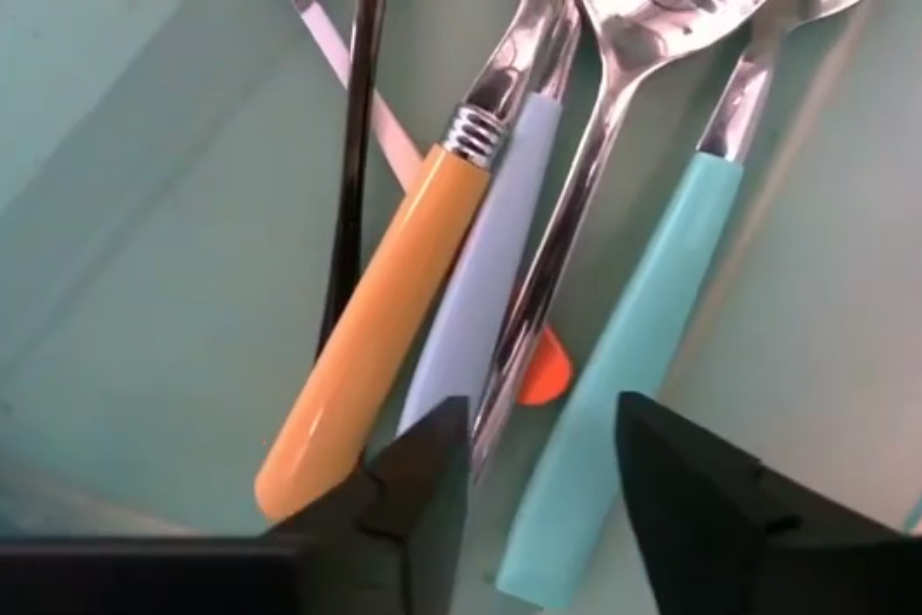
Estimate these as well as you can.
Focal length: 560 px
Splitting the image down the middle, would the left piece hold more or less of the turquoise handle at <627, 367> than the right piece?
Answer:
Less.
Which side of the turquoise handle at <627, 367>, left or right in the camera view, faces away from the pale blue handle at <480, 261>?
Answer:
Right.
